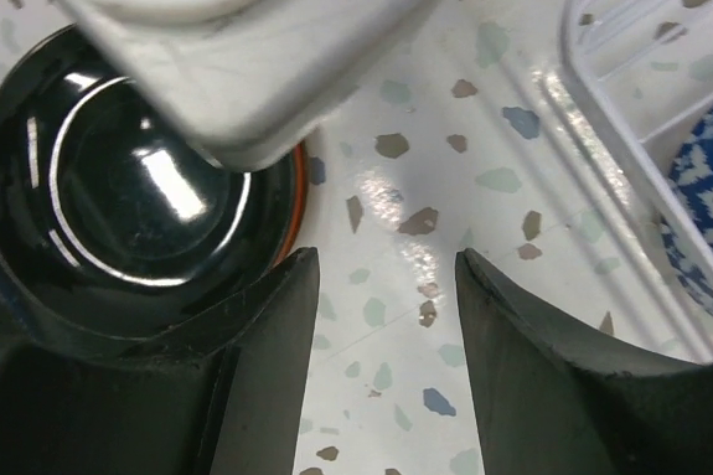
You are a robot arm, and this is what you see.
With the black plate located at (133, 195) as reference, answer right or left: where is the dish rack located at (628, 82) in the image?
right

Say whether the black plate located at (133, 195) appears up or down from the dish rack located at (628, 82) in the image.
down

